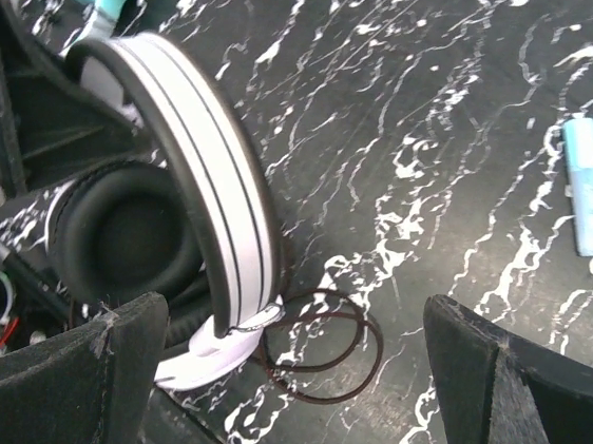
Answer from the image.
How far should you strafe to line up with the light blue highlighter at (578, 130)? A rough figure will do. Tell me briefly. 9 inches right, roughly.
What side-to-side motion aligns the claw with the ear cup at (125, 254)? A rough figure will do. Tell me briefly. 4 inches left.
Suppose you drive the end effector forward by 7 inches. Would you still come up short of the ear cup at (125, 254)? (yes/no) No.
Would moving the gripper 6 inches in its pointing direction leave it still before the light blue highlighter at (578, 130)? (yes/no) Yes.
